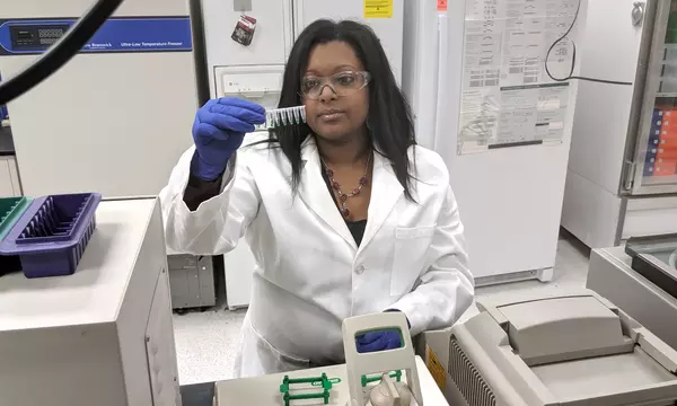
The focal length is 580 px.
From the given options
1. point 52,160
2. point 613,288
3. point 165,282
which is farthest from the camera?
point 52,160

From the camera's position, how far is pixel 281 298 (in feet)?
4.36

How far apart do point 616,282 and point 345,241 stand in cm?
56

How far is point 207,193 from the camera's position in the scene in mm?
1132

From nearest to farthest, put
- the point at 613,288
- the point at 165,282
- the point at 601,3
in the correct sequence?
the point at 165,282 < the point at 613,288 < the point at 601,3

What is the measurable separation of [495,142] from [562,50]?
1.66 ft

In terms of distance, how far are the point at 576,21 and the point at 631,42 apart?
411 mm

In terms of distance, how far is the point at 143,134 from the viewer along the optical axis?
2395 millimetres

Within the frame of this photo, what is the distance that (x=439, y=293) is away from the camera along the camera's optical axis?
132 cm

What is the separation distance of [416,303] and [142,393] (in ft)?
2.56

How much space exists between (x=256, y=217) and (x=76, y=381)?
86 cm

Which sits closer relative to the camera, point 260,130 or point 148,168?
point 260,130

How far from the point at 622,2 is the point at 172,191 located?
8.62ft

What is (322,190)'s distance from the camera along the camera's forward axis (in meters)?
1.35

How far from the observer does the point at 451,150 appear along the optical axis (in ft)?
8.74

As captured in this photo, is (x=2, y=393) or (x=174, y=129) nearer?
(x=2, y=393)

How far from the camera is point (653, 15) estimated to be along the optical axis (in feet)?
8.80

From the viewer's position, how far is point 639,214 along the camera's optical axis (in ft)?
9.93

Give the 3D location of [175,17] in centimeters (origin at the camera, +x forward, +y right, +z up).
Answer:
(228, -64, 73)

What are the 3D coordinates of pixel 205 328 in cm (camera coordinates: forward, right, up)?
(262, -60, -57)

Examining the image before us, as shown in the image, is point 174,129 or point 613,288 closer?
point 613,288

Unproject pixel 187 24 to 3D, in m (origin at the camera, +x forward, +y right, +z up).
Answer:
(2.29, -0.60, 0.71)

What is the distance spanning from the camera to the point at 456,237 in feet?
4.66
